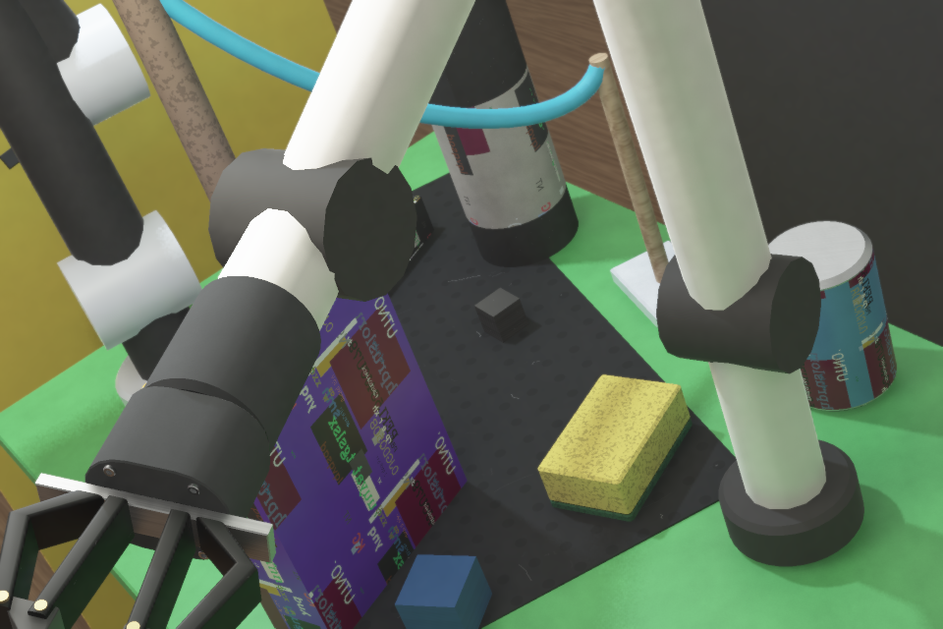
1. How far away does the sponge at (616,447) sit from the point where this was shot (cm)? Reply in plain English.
Somewhere near 105.9 cm.
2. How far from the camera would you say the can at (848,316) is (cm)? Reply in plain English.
Roughly 102.7 cm from the viewpoint.
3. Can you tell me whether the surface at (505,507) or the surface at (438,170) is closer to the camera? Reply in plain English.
It looks like the surface at (505,507) is nearer.
